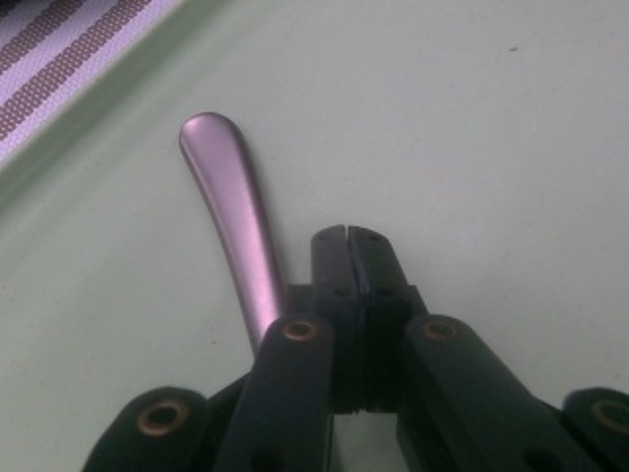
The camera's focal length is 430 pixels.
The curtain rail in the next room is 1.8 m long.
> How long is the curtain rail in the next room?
The curtain rail in the next room is 1.8 m long.
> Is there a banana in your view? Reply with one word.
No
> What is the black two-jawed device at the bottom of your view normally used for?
It is normally used for grasping and holding objects.
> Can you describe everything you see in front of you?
My black gripper, with its jaws nearly closed, reaches over a plain pale surface. A smooth, shiny metal handle with a pinkish tint lies beside the jaws and runs underneath the gripper. In the top-left corner there is part of a woven, striped material in purple and brown tones.
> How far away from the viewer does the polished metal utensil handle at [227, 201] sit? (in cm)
That's 12.2 centimeters.
